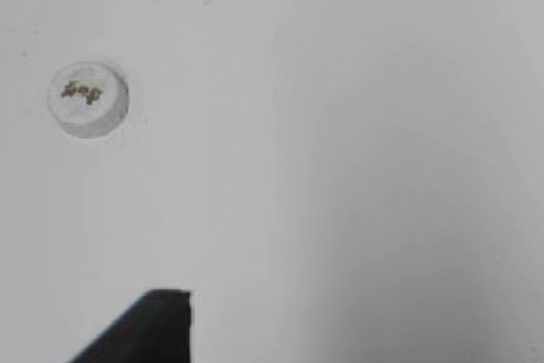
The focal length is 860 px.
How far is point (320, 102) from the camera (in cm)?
36.4
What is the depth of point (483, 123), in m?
0.362
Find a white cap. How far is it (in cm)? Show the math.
Pixel: (88, 97)
Edges: (48, 100), (127, 100)
Apparent span = 127 − 48 = 79 px
Physical span ≈ 3.1 cm
Depth = focal length × physical span / apparent span = 860 × 3.1 / 79 = 33.7 cm
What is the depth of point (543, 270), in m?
0.340
